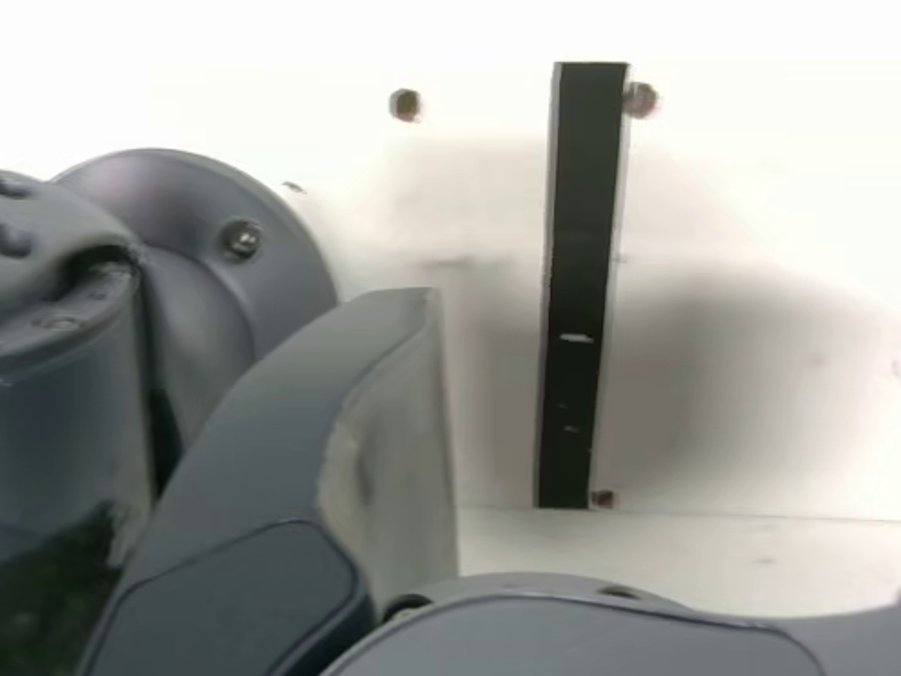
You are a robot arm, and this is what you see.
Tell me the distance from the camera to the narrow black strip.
Estimated at 21.8 centimeters.
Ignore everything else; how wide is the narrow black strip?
roughly 2.0 centimeters
